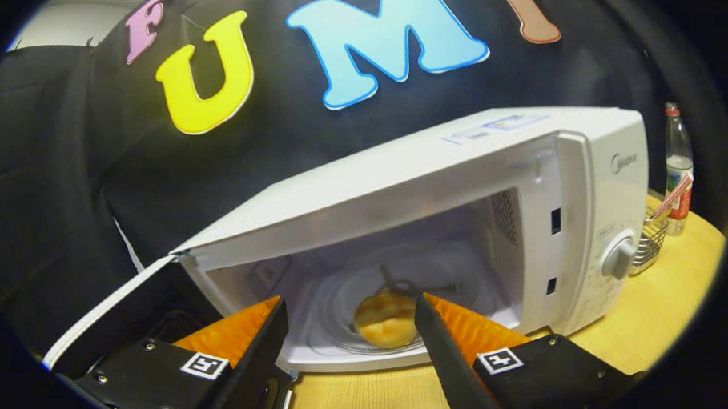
**Question:** What depth would a depth sensor at the camera report for the turntable located at (x=343, y=315)?
**Answer:** 301 millimetres.

**Question:** What depth would a depth sensor at the camera report for the food located at (x=385, y=318)?
**Answer:** 221 millimetres.

**Question:** What depth would a depth sensor at the camera report for pixel (x=249, y=322)?
**Answer:** 109 millimetres.

**Question:** What depth would a depth sensor at the camera report for pixel (x=539, y=118)?
**Answer:** 177 millimetres.

**Question:** What depth would a depth sensor at the camera report for pixel (x=468, y=45)?
**Answer:** 399 millimetres.

**Question:** What depth would a depth sensor at the camera report for pixel (x=392, y=343)?
**Answer:** 217 millimetres.

**Question:** What's the distance from my viewpoint to pixel (x=303, y=16)?
**Answer:** 413 millimetres.

